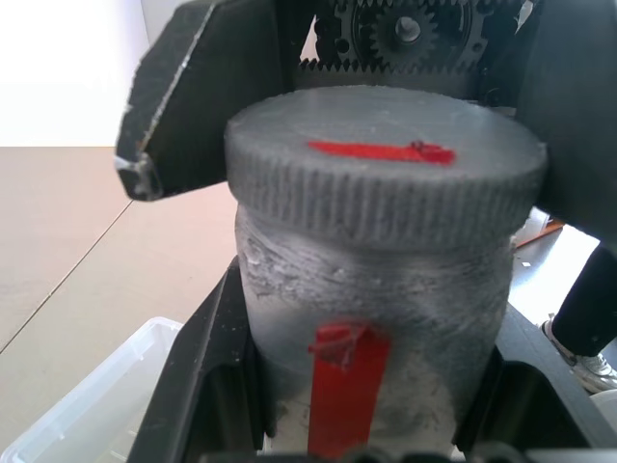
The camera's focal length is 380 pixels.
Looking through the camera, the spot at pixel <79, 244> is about 40.9 centimetres away.
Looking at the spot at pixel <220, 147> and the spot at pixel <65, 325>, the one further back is the spot at pixel <65, 325>.
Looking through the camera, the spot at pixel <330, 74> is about 9.6 centimetres away.
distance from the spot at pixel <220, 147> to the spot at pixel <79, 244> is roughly 42.1 centimetres
